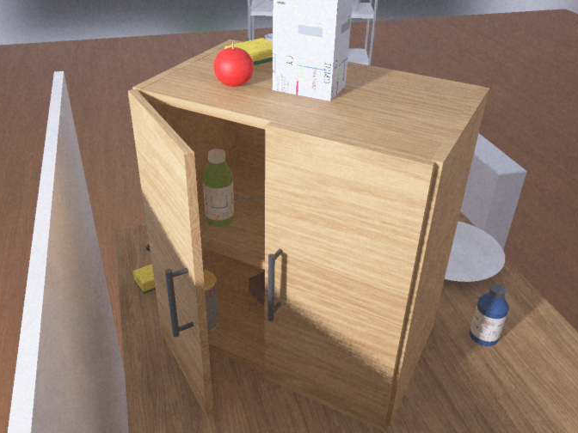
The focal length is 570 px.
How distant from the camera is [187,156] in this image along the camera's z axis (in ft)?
2.414

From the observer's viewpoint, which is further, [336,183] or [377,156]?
[336,183]

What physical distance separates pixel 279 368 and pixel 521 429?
1.480 ft

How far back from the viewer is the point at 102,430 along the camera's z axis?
1.047 meters

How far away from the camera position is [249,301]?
1274mm

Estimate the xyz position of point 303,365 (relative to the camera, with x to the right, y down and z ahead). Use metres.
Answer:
(0.026, 0.271, 1.038)

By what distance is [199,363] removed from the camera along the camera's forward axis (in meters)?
0.975

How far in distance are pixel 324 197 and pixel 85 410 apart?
1.606 feet

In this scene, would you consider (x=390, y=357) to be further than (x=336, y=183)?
Yes

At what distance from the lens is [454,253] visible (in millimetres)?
1460

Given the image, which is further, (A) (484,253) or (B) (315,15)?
(A) (484,253)

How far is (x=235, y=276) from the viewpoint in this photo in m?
1.346

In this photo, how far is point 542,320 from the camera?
4.179 feet

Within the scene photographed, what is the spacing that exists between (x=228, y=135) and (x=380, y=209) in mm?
506

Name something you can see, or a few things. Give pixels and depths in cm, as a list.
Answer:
- bottle (489,316): 116.2 cm

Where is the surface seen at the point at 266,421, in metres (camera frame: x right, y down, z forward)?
(-0.041, 0.373, 1.037)

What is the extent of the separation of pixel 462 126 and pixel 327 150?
20.1 centimetres

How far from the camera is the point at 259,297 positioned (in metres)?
1.267
